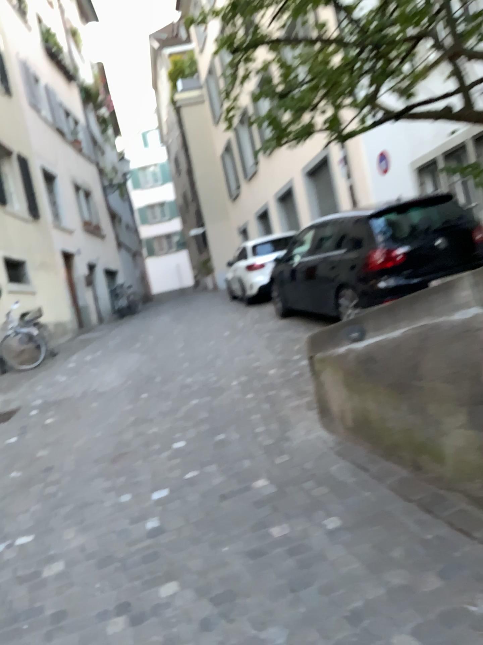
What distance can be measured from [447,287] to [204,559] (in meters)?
1.60

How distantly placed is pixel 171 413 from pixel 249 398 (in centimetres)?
67

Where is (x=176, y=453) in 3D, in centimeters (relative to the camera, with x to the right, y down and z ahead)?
(-43, 92, 360)

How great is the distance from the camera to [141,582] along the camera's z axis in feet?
7.62

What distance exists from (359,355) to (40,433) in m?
3.02

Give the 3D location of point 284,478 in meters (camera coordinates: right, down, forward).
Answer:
(0.24, 0.88, 2.92)

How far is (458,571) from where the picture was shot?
1.98 metres

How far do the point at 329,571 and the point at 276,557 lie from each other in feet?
0.84

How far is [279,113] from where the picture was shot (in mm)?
3473

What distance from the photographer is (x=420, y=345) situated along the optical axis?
2.57 metres

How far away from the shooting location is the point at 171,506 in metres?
2.90

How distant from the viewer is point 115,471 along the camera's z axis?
353cm

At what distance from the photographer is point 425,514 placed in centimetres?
236

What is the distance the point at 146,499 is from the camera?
3.05 metres

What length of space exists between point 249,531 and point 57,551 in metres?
1.00

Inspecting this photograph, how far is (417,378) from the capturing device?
262cm

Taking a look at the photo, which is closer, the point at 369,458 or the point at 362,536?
the point at 362,536

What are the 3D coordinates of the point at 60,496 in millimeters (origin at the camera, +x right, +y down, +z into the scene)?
(-1111, 1115, 3340)

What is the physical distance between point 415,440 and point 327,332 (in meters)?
0.89
